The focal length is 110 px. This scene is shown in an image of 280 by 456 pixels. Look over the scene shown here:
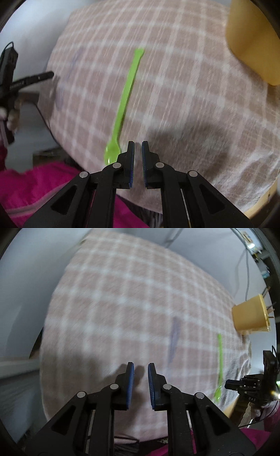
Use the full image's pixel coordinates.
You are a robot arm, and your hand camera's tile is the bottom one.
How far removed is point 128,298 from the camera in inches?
7.32

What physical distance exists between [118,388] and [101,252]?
26.3cm

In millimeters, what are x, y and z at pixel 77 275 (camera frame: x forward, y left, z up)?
(152, 117, 122)

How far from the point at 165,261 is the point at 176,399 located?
1.001ft

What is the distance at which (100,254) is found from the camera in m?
0.172

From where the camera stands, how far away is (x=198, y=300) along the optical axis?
0.245 metres

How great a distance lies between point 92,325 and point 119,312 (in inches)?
2.01

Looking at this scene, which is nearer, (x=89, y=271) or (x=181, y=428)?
(x=181, y=428)

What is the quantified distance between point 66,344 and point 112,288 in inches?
4.92

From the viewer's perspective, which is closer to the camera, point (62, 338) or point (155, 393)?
point (155, 393)

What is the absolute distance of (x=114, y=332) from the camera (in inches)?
6.75

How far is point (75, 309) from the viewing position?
0.499 ft

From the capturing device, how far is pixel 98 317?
0.164 metres

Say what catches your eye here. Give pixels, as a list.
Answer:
- yellow cup (248,315)
- clear spoon (173,340)
- green spoon (219,363)

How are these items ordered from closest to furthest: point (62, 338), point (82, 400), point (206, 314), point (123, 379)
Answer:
1. point (82, 400)
2. point (123, 379)
3. point (62, 338)
4. point (206, 314)

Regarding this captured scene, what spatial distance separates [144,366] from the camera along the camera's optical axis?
0.178 metres

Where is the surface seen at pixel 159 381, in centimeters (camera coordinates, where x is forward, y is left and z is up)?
(9.4, -1.8, -3.7)

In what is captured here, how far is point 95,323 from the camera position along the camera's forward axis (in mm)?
162
